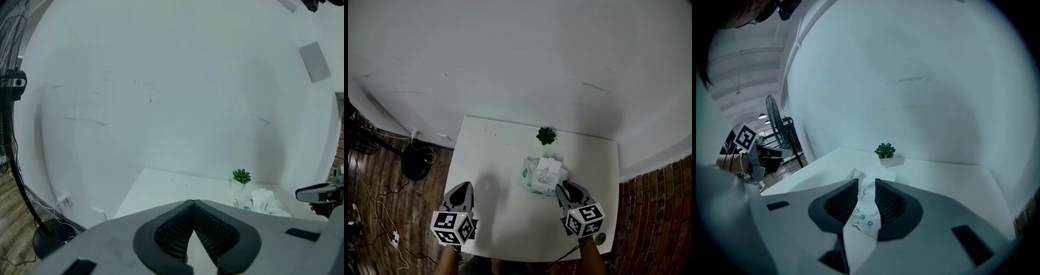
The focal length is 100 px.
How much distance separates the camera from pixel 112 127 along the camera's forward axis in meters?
0.39

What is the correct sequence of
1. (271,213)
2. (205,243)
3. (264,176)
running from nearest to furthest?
1. (205,243)
2. (271,213)
3. (264,176)

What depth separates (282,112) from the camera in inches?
12.81

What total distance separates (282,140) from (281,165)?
147mm

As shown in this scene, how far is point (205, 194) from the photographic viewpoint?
11.06 inches

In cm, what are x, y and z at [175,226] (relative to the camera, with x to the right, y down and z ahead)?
(0.0, 6.4, 6.1)

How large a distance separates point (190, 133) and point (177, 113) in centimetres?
8.5

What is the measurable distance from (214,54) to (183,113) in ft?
0.85

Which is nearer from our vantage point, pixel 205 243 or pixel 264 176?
pixel 205 243

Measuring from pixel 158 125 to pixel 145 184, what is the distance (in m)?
0.20

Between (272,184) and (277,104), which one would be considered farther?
(272,184)

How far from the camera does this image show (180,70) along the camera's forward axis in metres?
0.34

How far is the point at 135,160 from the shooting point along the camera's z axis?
40.0cm

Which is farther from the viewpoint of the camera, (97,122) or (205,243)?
(97,122)

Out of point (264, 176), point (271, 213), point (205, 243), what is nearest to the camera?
point (205, 243)

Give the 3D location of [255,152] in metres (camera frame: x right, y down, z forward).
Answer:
(0.362, 0.060, 0.363)

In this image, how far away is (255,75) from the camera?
1.047 feet

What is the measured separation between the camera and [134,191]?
10.22 inches

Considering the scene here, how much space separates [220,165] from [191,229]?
1.159ft

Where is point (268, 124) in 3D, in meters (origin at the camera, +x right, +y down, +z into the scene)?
(0.412, -0.070, 0.342)

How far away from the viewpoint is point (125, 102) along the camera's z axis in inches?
14.68

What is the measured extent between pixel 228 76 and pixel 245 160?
0.35 m

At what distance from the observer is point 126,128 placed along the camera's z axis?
0.39 metres
